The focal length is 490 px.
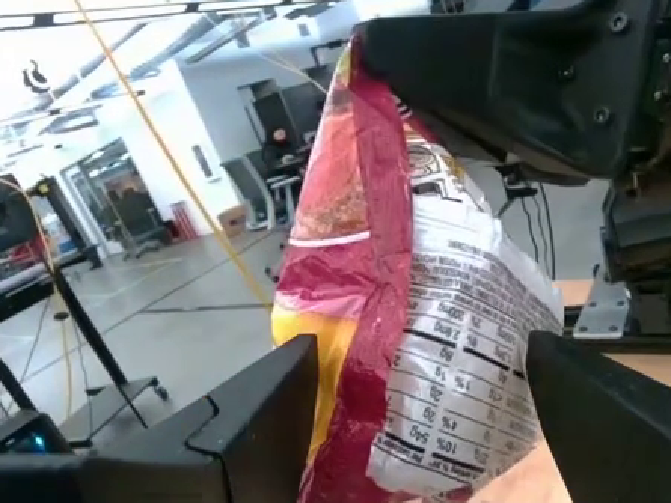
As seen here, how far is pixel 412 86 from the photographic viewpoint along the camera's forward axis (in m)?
0.127

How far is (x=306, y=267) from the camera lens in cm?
11.3

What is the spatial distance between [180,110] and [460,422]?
20.137ft

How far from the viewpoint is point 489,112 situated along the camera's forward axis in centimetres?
13.3

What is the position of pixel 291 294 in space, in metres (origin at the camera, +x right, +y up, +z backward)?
(-0.010, -0.010, -0.114)

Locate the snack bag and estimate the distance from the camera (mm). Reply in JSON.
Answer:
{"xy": [401, 318], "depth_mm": 103}

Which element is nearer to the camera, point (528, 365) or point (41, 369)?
point (528, 365)

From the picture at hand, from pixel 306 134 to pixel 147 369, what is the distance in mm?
2442

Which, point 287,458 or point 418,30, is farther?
point 418,30

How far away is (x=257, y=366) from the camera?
87 millimetres

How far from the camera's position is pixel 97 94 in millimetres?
5222

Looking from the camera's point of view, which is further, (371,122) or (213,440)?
(371,122)

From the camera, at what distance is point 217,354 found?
3.209m

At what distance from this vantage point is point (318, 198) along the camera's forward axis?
116 mm

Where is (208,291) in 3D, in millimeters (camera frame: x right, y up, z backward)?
(-1201, -386, -4784)

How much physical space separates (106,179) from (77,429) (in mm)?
3427

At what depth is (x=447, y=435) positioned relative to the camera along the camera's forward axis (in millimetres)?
99

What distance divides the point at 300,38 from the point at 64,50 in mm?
2305
